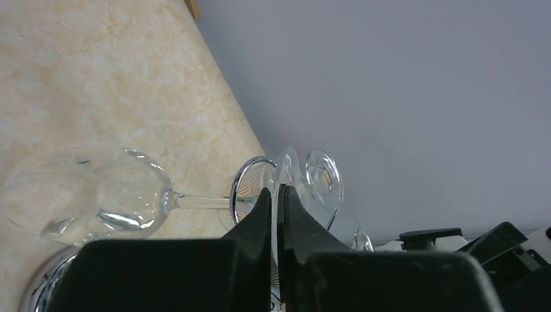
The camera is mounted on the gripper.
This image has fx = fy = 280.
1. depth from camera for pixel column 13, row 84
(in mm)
346 millimetres
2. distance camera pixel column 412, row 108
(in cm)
67.6 centimetres
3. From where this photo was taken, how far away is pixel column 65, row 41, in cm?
41.0 centimetres
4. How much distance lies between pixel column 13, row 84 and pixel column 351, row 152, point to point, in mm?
705 millimetres
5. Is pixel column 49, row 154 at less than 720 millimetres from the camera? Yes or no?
Yes
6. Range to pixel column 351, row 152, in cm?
79.9 centimetres
